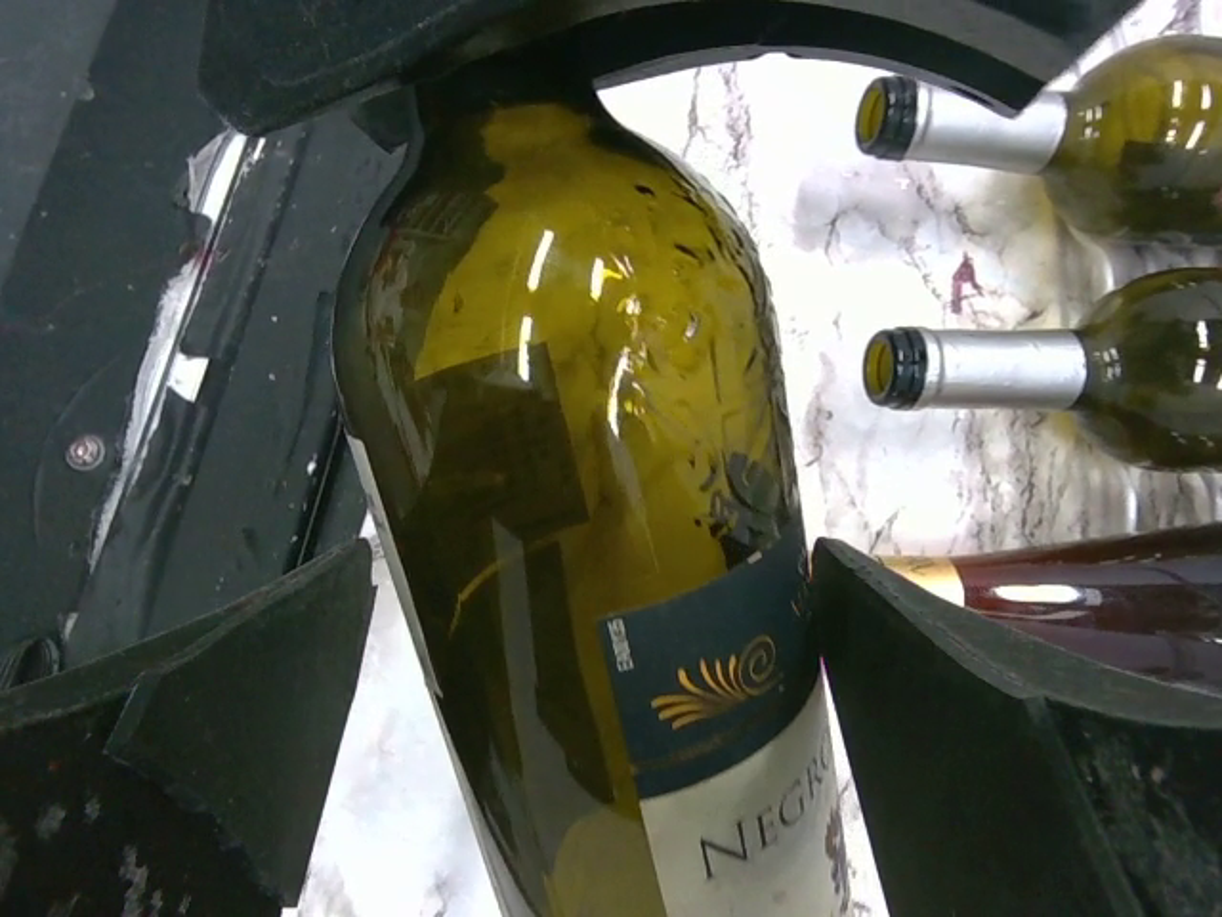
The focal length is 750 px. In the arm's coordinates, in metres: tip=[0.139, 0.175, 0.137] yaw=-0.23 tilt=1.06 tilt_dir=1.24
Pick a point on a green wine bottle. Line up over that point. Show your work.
Green wine bottle: at (558, 358)
Spot straight below the gripper: (587, 562)
Error right in the picture ≈ -0.009 m
Error up in the picture ≈ 0.022 m
Picture right, in the arm's axes = (cos(yaw), sin(yaw)) = (cos(-0.23), sin(-0.23)) = (0.974, -0.228)
Picture up, in the arm's axes = (-sin(yaw), cos(yaw)) = (0.228, 0.974)
Move = error right × picture right + error up × picture up = -0.009 × (0.974, -0.228) + 0.022 × (0.228, 0.974) = (-0.004, 0.023) m
Goal = tip + move = (0.139, 0.175) + (-0.004, 0.023) = (0.135, 0.198) m
Distance to move = √((-0.004)² + 0.023²) = 0.023 m
Lined up to begin with (within 0.02 m)? 0.023 ≥ 0.02, so no
